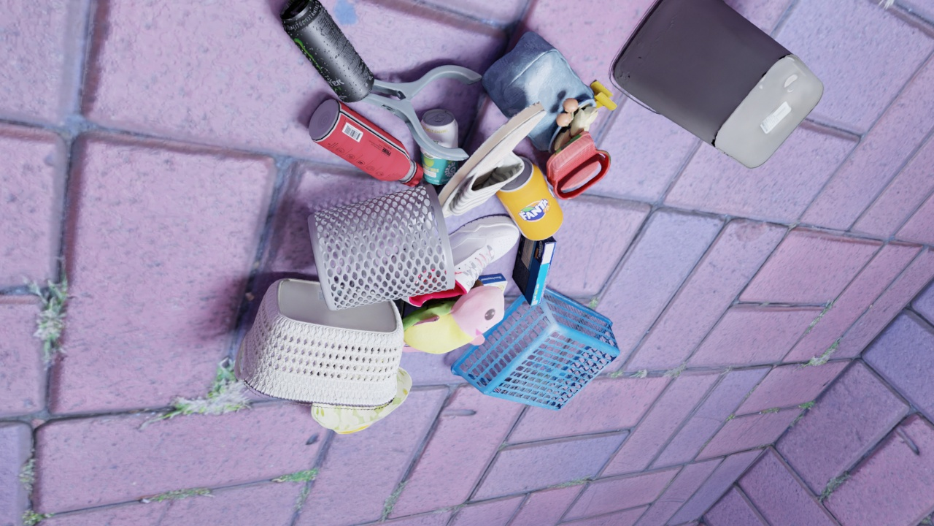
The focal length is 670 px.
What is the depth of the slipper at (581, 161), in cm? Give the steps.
Edges: (553, 191), (608, 152)
Physical span across the view ≈ 10.5 cm
Apparent span = √((608 - 553)² + (191 - 152)²) = 67 px
Depth = focal length × physical span / apparent span = 670 × 10.5 / 67 = 105.0 cm
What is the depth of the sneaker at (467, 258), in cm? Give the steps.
Edges: (415, 305), (507, 215)
Physical span across the view ≈ 21.5 cm
Apparent span = √((507 - 415)² + (305 - 215)²) = 129 px
Depth = focal length × physical span / apparent span = 670 × 21.5 / 129 = 111.7 cm
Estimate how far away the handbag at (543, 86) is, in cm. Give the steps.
Edges: (493, 62), (560, 130)
Physical span across the view ≈ 13.6 cm
Apparent span = √((560 - 493)² + (130 - 62)²) = 95 px
Depth = focal length × physical span / apparent span = 670 × 13.6 / 95 = 95.9 cm
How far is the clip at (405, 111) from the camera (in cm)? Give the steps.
Edges: (374, 80), (480, 79)
Physical span across the view ≈ 14.2 cm
Apparent span = √((480 - 374)² + (80 - 79)²) = 106 px
Depth = focal length × physical span / apparent span = 670 × 14.2 / 106 = 89.8 cm
